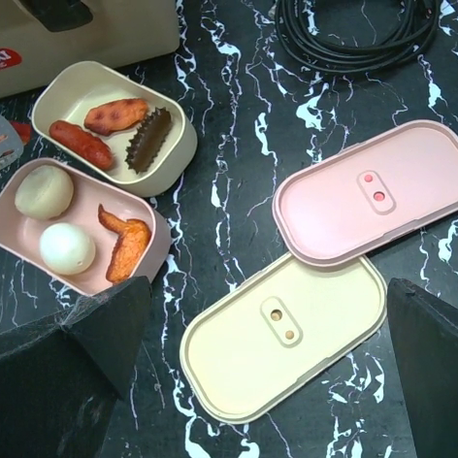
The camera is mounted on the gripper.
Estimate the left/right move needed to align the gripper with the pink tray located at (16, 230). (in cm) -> About 28.0 cm to the left, I think.
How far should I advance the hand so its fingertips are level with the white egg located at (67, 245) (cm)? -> Still 16.5 cm.
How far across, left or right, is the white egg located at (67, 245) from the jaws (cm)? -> Probably 19.5 cm to the left.
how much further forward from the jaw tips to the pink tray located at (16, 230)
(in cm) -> About 21.4 cm along the axis.
